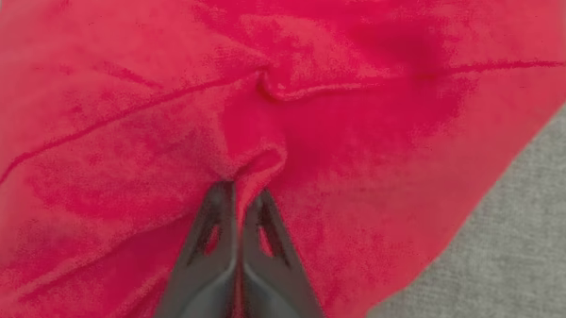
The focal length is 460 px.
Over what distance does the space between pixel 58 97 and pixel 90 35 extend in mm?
16

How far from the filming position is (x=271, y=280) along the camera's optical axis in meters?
0.079

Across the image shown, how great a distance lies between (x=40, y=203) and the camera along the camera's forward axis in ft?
0.326

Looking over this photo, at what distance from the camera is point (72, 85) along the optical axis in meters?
0.101

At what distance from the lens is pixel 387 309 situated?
0.409 ft

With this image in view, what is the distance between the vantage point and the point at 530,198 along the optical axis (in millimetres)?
128

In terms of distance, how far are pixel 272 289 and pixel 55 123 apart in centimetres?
6.3

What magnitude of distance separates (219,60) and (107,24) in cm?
2.8

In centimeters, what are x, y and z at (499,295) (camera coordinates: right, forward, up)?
(5.5, 12.4, -3.5)

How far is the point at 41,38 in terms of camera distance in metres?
0.106

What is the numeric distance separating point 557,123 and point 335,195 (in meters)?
0.065

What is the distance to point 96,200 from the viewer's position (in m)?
0.101

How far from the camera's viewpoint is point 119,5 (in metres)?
0.106

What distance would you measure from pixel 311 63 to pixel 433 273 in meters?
0.063

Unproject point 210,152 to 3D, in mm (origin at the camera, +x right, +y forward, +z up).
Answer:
(-16, 103, 2)

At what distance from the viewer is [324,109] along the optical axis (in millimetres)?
115

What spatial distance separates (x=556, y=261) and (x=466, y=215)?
0.026 meters

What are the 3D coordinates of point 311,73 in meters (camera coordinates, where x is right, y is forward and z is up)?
(0.007, 0.113, 0.021)
